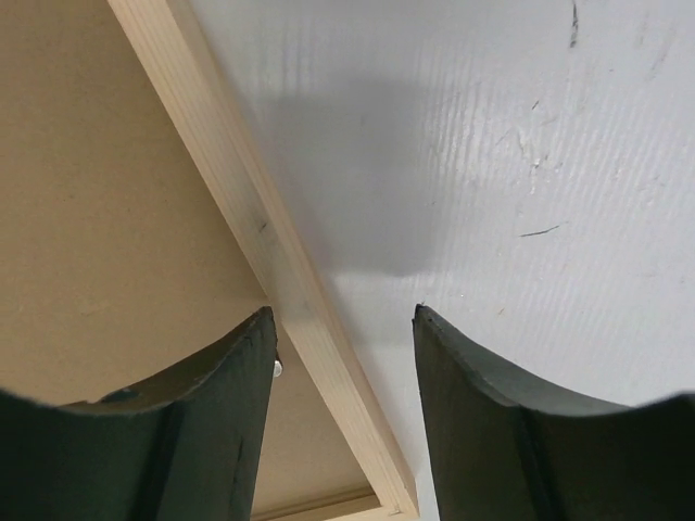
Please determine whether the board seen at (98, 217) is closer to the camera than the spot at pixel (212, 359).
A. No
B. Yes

A

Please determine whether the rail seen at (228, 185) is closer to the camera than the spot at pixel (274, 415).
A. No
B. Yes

B

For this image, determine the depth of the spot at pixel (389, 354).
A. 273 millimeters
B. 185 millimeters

B

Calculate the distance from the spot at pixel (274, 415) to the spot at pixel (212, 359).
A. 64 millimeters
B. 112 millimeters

B

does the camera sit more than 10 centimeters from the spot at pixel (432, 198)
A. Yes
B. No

A

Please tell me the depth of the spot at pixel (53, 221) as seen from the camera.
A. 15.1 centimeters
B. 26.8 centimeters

A

